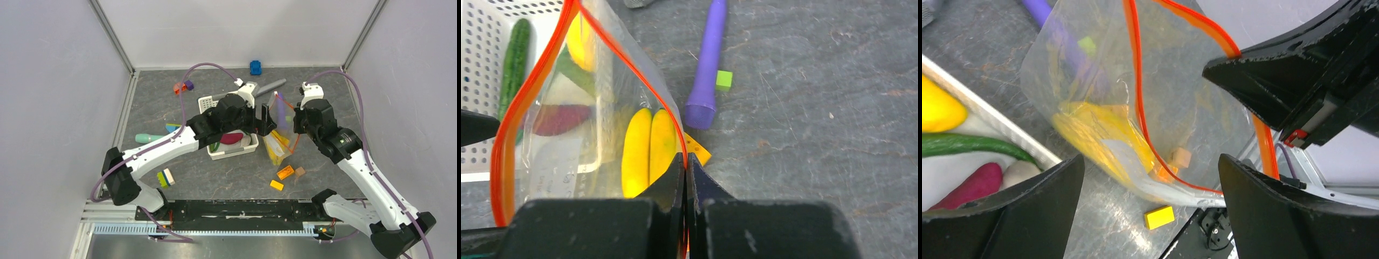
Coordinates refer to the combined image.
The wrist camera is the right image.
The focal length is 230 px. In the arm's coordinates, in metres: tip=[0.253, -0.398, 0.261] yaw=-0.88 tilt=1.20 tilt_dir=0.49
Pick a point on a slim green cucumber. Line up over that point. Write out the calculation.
Slim green cucumber: at (970, 145)
Going straight down, the gripper lands at: (1079, 179)
Offset right in the image ≈ -0.138 m
Offset up in the image ≈ 0.037 m
Image right, in the arm's axes = (cos(yaw), sin(yaw)) = (cos(-0.88), sin(-0.88)) = (0.637, -0.771)
Image up, in the arm's axes = (-sin(yaw), cos(yaw)) = (0.771, 0.637)
Move = offset right * image right + offset up * image up = -0.138 * (0.637, -0.771) + 0.037 * (0.771, 0.637) = (-0.059, 0.130) m
Target = tip + move = (0.253, -0.398) + (-0.059, 0.130) = (0.194, -0.268) m
Distance to move = sqrt((-0.059)^2 + 0.130^2) = 0.143 m
Already lined up (within 0.02 m)? 0.143 >= 0.02, so no
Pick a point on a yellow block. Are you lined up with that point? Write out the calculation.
Yellow block: at (1159, 217)
Going straight down, the gripper lands at: (1079, 179)
Offset right in the image ≈ 0.136 m
Offset up in the image ≈ -0.061 m
Image right, in the arm's axes = (cos(yaw), sin(yaw)) = (cos(-0.88), sin(-0.88)) = (0.637, -0.771)
Image up, in the arm's axes = (-sin(yaw), cos(yaw)) = (0.771, 0.637)
Move = offset right * image right + offset up * image up = 0.136 * (0.637, -0.771) + (-0.061) * (0.771, 0.637) = (0.040, -0.144) m
Target = tip + move = (0.253, -0.398) + (0.040, -0.144) = (0.293, -0.542) m
Distance to move = sqrt(0.040^2 + (-0.144)^2) = 0.149 m
Lined up (within 0.02 m)? 0.149 >= 0.02, so no
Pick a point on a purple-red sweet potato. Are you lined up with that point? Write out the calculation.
Purple-red sweet potato: at (973, 186)
Going straight down, the gripper lands at: (1079, 179)
Offset right in the image ≈ -0.125 m
Offset up in the image ≈ -0.013 m
Image right, in the arm's axes = (cos(yaw), sin(yaw)) = (cos(-0.88), sin(-0.88)) = (0.637, -0.771)
Image up, in the arm's axes = (-sin(yaw), cos(yaw)) = (0.771, 0.637)
Move = offset right * image right + offset up * image up = -0.125 * (0.637, -0.771) + (-0.013) * (0.771, 0.637) = (-0.090, 0.088) m
Target = tip + move = (0.253, -0.398) + (-0.090, 0.088) = (0.163, -0.310) m
Distance to move = sqrt((-0.090)^2 + 0.088^2) = 0.126 m
Lined up (within 0.02 m)? 0.126 >= 0.02, so no
